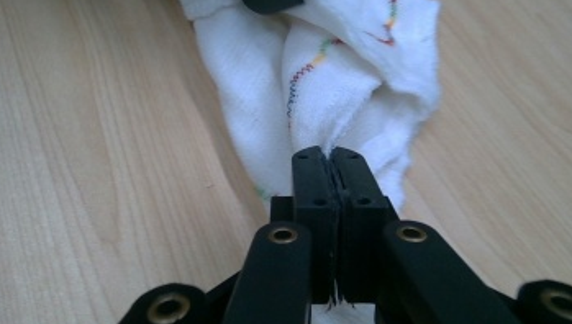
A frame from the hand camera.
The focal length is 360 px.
Depth check: is pixel 363,20 in front of pixel 315,4 from the camera's point of view? Format: JSON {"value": false}
depth of pixel 86,105
[mm] Format: JSON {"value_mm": 145}
What's the distance from my viewpoint to pixel 241,59, in mm? Format: JSON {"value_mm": 146}
Check: pixel 27,45 nearer than 68 mm to camera? Format: JSON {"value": false}
What depth would a depth sensor at the camera report for pixel 97,9, in mm? Format: JSON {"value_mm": 168}
Estimate how far from the lens pixel 228,90 is. [mm] Format: JSON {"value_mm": 135}
Pixel 27,45 and pixel 363,20: distance, in mm? Format: JSON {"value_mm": 155}
